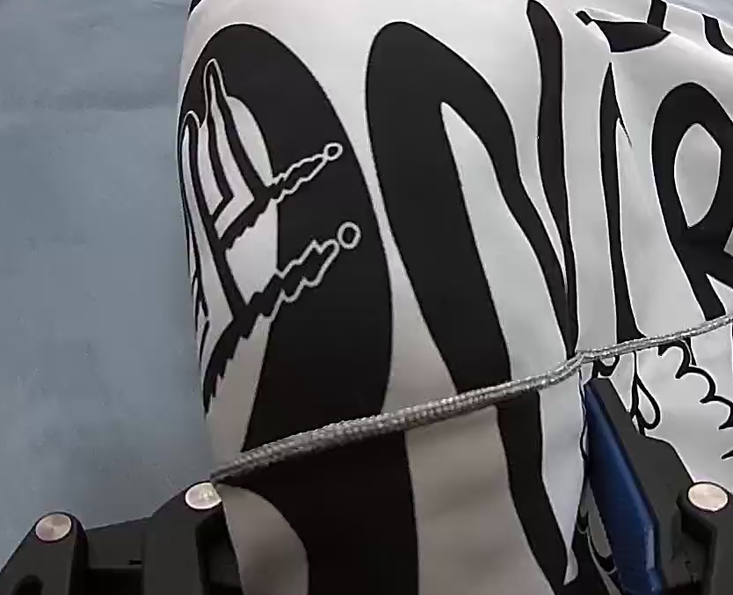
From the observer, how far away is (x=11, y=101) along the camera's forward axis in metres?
0.343

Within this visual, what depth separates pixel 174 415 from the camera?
10.28 inches

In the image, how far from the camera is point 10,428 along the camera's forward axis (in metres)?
0.246

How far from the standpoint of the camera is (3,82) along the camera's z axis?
0.351 metres

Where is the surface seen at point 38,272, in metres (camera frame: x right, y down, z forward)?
(-0.202, -0.011, 0.287)

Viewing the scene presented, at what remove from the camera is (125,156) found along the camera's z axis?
328mm

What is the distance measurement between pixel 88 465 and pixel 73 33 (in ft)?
1.148

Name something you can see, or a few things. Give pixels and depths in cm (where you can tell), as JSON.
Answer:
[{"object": "blue bed", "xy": [12, 187], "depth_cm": 31.2}, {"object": "silver-trimmed hem", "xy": [407, 419]}]

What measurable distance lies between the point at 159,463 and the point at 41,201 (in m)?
0.190

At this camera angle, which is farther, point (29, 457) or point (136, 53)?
point (136, 53)

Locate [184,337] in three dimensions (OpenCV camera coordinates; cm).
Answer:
(-9.8, 2.2, 28.0)

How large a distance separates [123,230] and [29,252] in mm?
68

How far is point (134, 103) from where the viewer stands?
0.346m

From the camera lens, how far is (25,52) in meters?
0.365

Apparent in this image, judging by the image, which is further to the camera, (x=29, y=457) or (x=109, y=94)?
(x=109, y=94)

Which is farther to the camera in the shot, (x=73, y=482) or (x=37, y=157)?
(x=37, y=157)

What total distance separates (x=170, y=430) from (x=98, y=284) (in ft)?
0.317

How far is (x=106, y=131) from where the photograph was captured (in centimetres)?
33.5
